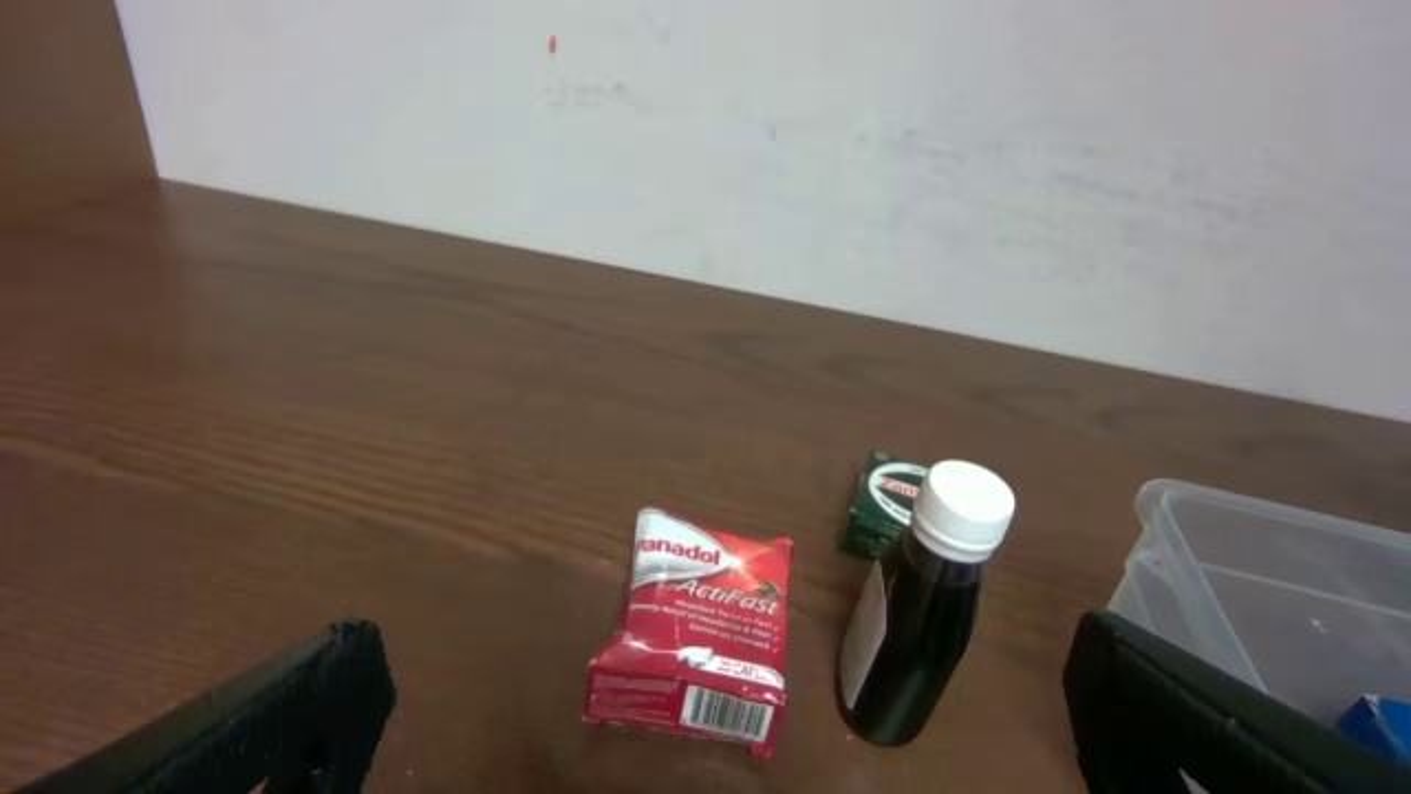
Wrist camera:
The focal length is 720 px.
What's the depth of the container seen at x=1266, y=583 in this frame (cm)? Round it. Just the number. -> 29
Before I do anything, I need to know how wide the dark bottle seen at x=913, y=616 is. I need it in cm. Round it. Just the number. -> 4
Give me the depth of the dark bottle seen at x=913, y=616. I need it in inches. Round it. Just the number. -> 9
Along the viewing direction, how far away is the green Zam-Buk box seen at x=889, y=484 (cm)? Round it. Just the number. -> 37
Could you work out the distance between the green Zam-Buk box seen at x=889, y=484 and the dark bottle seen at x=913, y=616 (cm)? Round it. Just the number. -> 14
